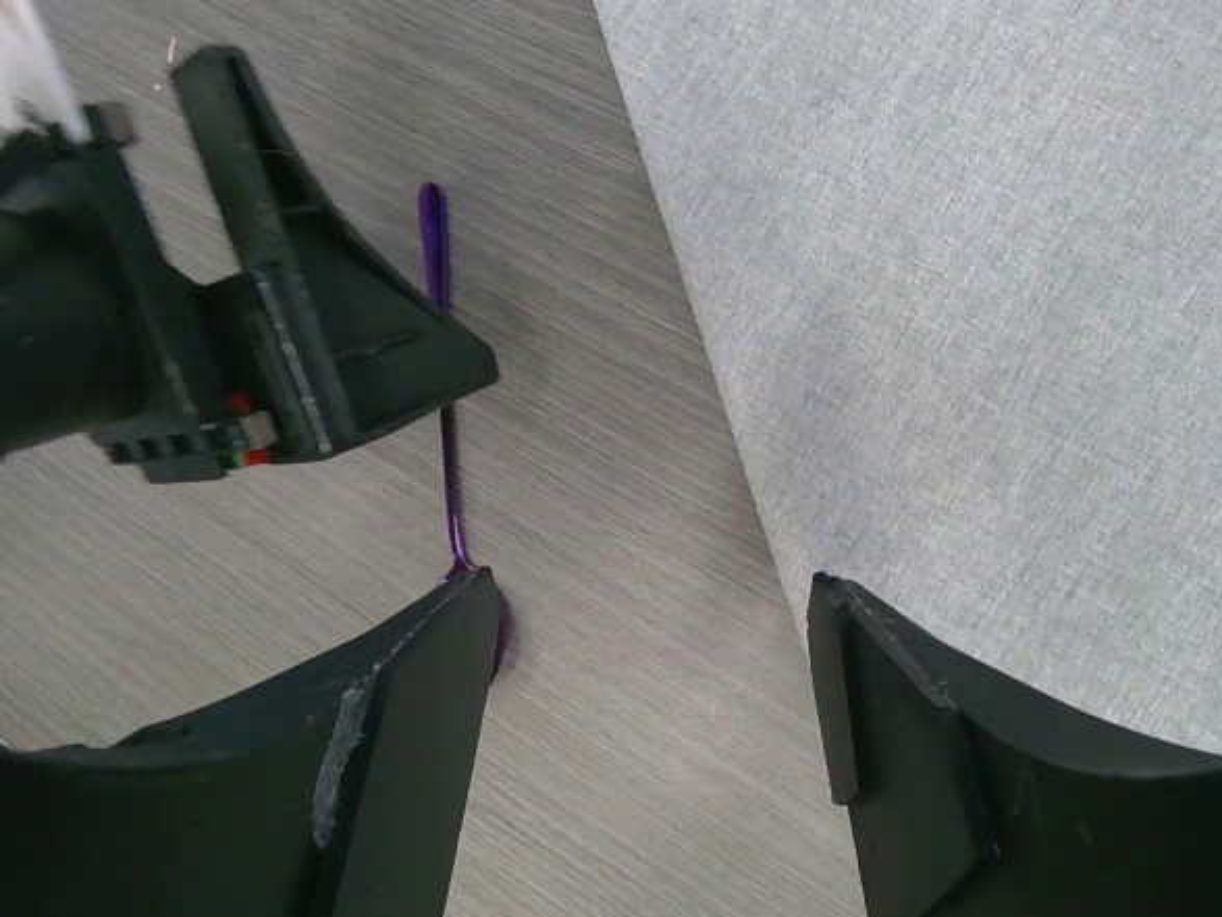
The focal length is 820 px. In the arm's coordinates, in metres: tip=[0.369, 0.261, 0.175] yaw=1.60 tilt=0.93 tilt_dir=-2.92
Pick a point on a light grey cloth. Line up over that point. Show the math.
Light grey cloth: at (1004, 250)
Spot straight below the gripper: (766, 561)
Error right in the picture ≈ 0.083 m
Error up in the picture ≈ 0.109 m
Picture right, in the arm's axes = (cos(yaw), sin(yaw)) = (cos(1.60), sin(1.60)) = (-0.029, 1.000)
Picture up, in the arm's axes = (-sin(yaw), cos(yaw)) = (-1.000, -0.029)
Move = error right · picture right + error up · picture up = 0.083 · (-0.029, 1.000) + 0.109 · (-1.000, -0.029) = (-0.111, 0.080) m
Goal = tip + move = (0.369, 0.261) + (-0.111, 0.080) = (0.258, 0.341) m
Length of the move = √((-0.111)² + 0.080²) = 0.137 m
Lined up before moving (within 0.02 m)? 0.137 ≥ 0.02, so no
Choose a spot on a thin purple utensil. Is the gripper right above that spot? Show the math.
Thin purple utensil: at (431, 196)
Spot straight below the gripper: (766, 561)
Error right in the picture ≈ -0.135 m
Error up in the picture ≈ 0.146 m
Picture right, in the arm's axes = (cos(yaw), sin(yaw)) = (cos(1.60), sin(1.60)) = (-0.029, 1.000)
Picture up, in the arm's axes = (-sin(yaw), cos(yaw)) = (-1.000, -0.029)
Move = error right · picture right + error up · picture up = -0.135 · (-0.029, 1.000) + 0.146 · (-1.000, -0.029) = (-0.142, -0.139) m
Goal = tip + move = (0.369, 0.261) + (-0.142, -0.139) = (0.227, 0.122) m
Length of the move = √((-0.142)² + (-0.139)²) = 0.199 m
Lined up (within 0.02 m)? 0.199 ≥ 0.02, so no
